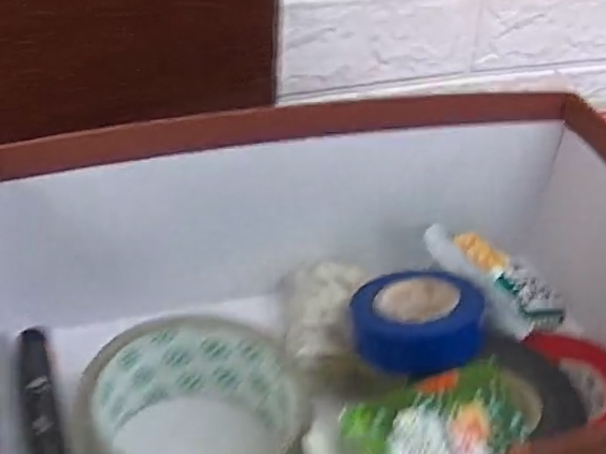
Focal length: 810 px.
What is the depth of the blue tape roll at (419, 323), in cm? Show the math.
True span ≈ 5.4 cm
Edge pixels: (352, 332), (487, 315)
Span in pixels = √((487 - 352)² + (332 - 315)²) = 136 px
Distance = focal length · true span / span in pixels = 810 · 5.4 / 136 = 32.2 cm
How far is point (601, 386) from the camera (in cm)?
32.0
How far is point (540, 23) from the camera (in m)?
0.544
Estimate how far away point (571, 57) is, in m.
0.576
